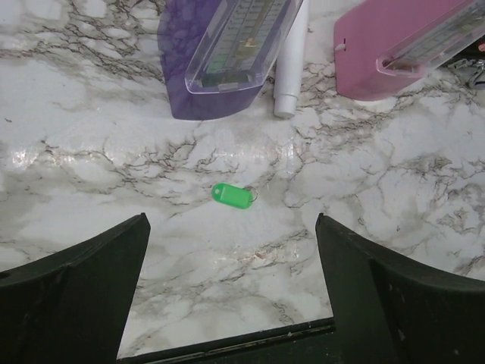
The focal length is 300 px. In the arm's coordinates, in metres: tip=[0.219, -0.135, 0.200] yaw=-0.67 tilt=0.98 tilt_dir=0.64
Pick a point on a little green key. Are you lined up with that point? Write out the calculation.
Little green key: at (238, 197)
Going straight down, the gripper lands at: (179, 212)
Error right in the image ≈ 0.067 m
Error up in the image ≈ 0.016 m
Image right, in the arm's axes = (cos(yaw), sin(yaw)) = (cos(-0.67), sin(-0.67)) = (0.784, -0.621)
Image up, in the arm's axes = (-sin(yaw), cos(yaw)) = (0.621, 0.784)
Move = error right · image right + error up · image up = 0.067 · (0.784, -0.621) + 0.016 · (0.621, 0.784) = (0.062, -0.029) m
Target = tip + move = (0.219, -0.135) + (0.062, -0.029) = (0.281, -0.164) m
Length of the move = √(0.062² + (-0.029)²) = 0.068 m
Lined up (within 0.02 m)? 0.068 ≥ 0.02, so no
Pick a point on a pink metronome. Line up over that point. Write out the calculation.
Pink metronome: at (389, 42)
Going straight down, the gripper lands at: (179, 212)
Error right in the image ≈ 0.215 m
Error up in the image ≈ 0.186 m
Image right, in the arm's axes = (cos(yaw), sin(yaw)) = (cos(-0.67), sin(-0.67)) = (0.784, -0.621)
Image up, in the arm's axes = (-sin(yaw), cos(yaw)) = (0.621, 0.784)
Move = error right · image right + error up · image up = 0.215 · (0.784, -0.621) + 0.186 · (0.621, 0.784) = (0.284, 0.012) m
Target = tip + move = (0.219, -0.135) + (0.284, 0.012) = (0.503, -0.123) m
Length of the move = √(0.284² + 0.012²) = 0.284 m
Already lined up (within 0.02 m)? 0.284 ≥ 0.02, so no
